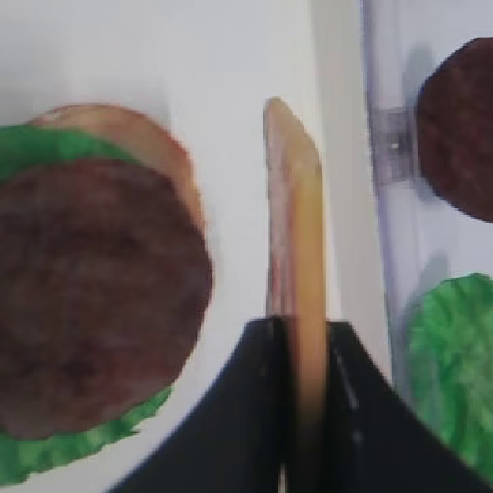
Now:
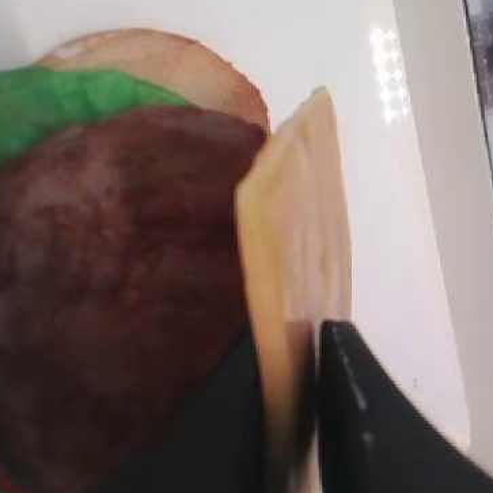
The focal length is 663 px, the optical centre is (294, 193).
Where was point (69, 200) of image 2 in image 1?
[21, 213]
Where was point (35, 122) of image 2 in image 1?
[12, 160]
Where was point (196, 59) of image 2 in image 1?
[137, 125]
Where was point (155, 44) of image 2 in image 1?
[107, 113]
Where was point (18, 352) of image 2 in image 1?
out of view
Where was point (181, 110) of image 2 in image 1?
[112, 162]
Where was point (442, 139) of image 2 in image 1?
[344, 200]
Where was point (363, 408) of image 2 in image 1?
on the gripper
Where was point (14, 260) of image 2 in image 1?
out of view
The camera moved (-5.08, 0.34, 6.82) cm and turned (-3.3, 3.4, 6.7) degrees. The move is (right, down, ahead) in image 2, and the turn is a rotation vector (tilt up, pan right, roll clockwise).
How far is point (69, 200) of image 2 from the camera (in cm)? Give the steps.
In image 1: (21, 213)
Lens distortion: small
Corrected for the turn = (21, 213) rotated by (3.3, -3.4, -6.7) degrees = (-24, 210)
Disparity in x = -24 - 69 = -93 px
Pixels from centre = -24 - 294 = -318 px
Depth = (focal length · move right - pixels from centre · move ahead) / disparity = (663 · (-5.08) - (-318) · 6.82) / (-93) = (-3368.04 - (-2168.76)) / (-93) = -1199.28 / (-93) = 12.9 cm
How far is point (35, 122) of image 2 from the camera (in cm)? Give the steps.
In image 1: (12, 160)
Lens distortion: small
Corrected for the turn = (12, 160) rotated by (3.3, -3.4, -6.7) degrees = (-41, 157)
Disparity in x = -41 - 35 = -76 px
Pixels from centre = -41 - 294 = -335 px
Depth = (focal length · move right - pixels from centre · move ahead) / disparity = (663 · (-5.08) - (-335) · 6.82) / (-76) = (-3368.04 - (-2284.7)) / (-76) = -1083.34 / (-76) = 14.3 cm
